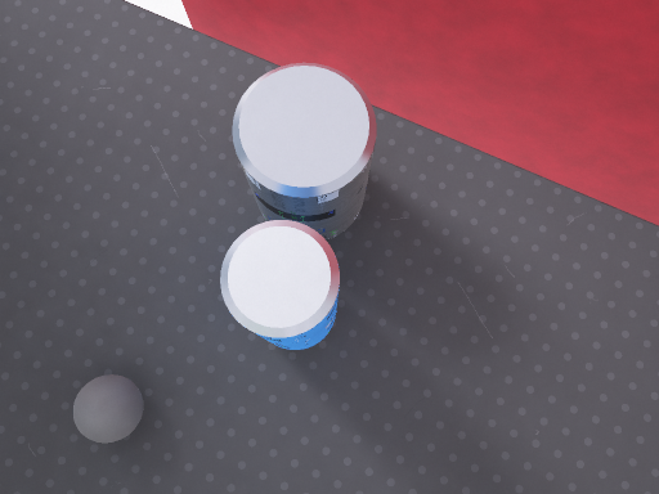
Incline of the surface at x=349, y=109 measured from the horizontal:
0 degrees
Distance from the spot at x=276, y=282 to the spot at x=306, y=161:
70 mm
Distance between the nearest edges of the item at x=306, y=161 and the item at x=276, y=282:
18 mm
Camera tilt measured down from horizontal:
78 degrees
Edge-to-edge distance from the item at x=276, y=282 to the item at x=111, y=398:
81 mm
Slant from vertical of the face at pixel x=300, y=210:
0 degrees
